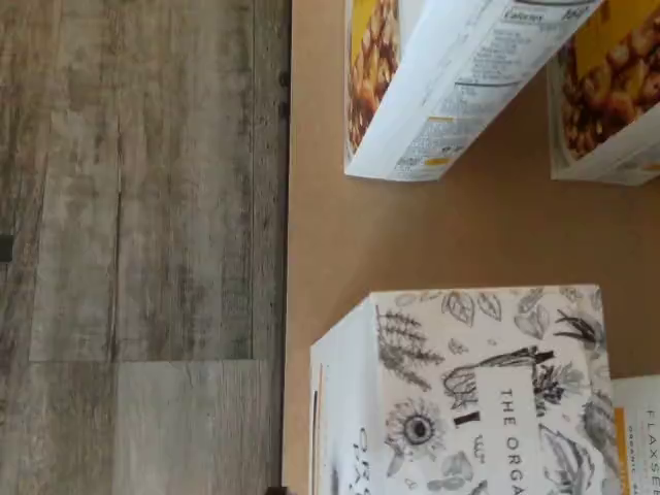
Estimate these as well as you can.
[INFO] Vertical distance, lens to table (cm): 34
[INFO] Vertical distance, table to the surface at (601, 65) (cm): 6
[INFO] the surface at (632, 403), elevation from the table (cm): 7
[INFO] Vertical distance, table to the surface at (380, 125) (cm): 7
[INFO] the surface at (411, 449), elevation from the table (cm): 18
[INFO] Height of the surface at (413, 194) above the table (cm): 0
